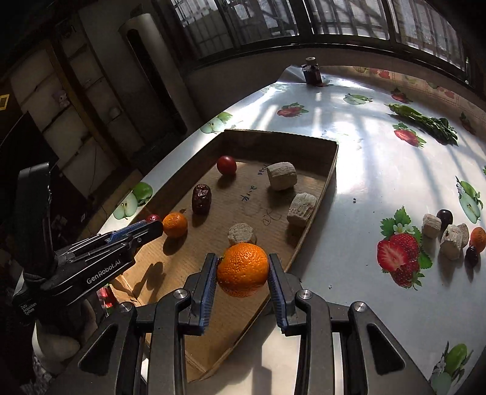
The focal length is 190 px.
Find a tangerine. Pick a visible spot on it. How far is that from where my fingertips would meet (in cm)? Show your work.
Where the fingertips would meet: pixel (241, 261), depth ≈ 12.9 cm
Tangerine: pixel (242, 272), depth ≈ 10.4 cm
Ahead = object depth - fingertip depth = 10.4 - 12.9 = -2.5 cm
Right of the fingertips ≈ 0.0 cm
Down from the fingertips ≈ 0.0 cm
Total distance = √(ahead² + right² + down²) = √((-2.5)² + 0.0² + 0.0²) = 2.5 cm
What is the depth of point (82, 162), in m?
1.363
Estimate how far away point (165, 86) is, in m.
1.387
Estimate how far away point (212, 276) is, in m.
0.098
